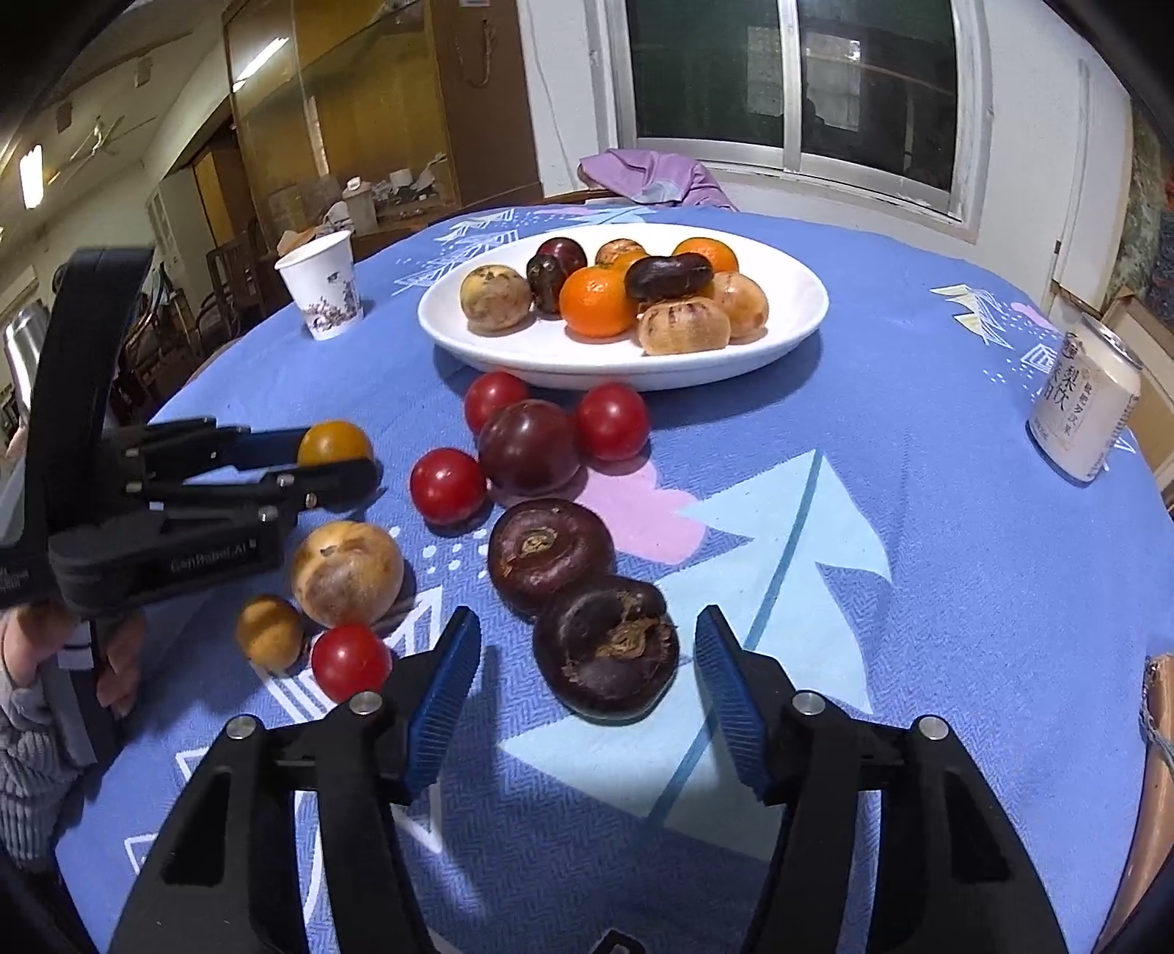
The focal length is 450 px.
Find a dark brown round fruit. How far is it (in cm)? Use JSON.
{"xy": [544, 544], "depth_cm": 14.3}
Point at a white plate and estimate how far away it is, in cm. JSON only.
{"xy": [572, 362], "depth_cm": 17.5}
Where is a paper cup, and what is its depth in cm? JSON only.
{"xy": [320, 269], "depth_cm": 28.6}
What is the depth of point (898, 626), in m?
0.125
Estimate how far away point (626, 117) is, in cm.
108.5
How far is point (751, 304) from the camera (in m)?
0.216
